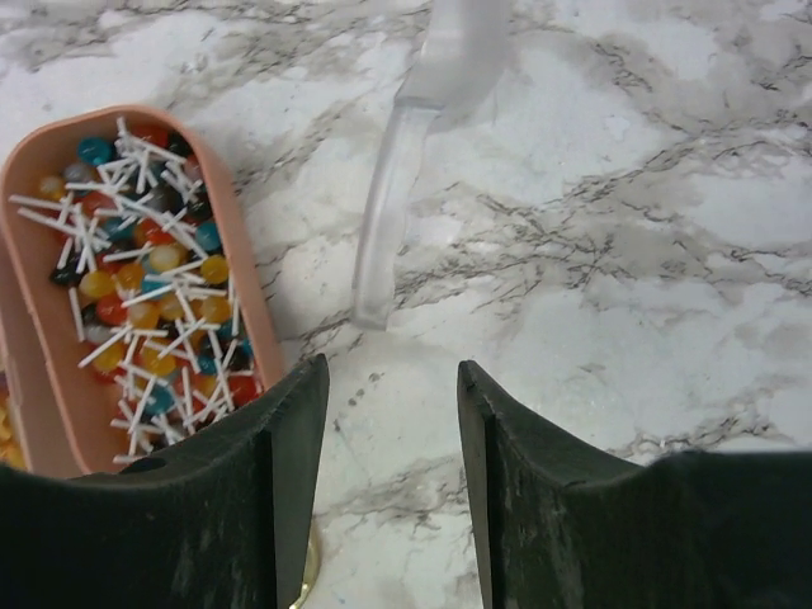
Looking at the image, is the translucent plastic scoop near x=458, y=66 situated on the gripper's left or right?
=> right
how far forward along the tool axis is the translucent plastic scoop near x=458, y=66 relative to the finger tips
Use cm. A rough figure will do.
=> approx. 19 cm
